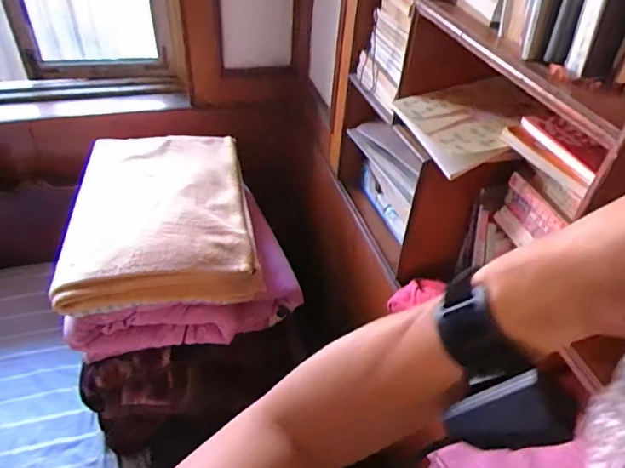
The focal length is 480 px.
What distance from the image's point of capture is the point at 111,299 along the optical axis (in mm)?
873

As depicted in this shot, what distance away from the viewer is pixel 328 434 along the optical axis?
0.319 m

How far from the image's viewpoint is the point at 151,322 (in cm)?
94.4

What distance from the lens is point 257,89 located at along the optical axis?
5.486ft

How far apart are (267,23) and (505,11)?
1.062 metres

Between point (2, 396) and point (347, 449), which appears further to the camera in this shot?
point (2, 396)

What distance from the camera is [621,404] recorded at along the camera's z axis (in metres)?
0.200

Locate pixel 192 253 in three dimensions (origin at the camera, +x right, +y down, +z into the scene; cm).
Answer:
(-22.6, 3.8, 90.3)

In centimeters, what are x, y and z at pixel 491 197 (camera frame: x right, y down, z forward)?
(31.7, -6.4, 85.0)

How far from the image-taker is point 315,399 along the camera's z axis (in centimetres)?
32.5

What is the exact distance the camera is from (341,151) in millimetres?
1199

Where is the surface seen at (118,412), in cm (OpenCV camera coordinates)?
(-41.1, 37.8, 102.0)

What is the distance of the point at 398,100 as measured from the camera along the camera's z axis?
0.814m

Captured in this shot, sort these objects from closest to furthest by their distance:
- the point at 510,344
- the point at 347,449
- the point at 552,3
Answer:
the point at 510,344, the point at 347,449, the point at 552,3

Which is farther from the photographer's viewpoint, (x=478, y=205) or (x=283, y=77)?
(x=283, y=77)

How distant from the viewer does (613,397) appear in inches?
8.13

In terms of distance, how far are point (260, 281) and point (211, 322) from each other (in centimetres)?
14.8

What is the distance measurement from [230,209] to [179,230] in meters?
0.134

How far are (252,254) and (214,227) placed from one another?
0.097m

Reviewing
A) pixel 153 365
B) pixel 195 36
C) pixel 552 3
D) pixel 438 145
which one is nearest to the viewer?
pixel 552 3

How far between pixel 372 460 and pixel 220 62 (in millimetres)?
1203

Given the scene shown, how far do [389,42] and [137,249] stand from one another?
0.603 meters

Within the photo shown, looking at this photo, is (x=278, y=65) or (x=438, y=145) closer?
(x=438, y=145)
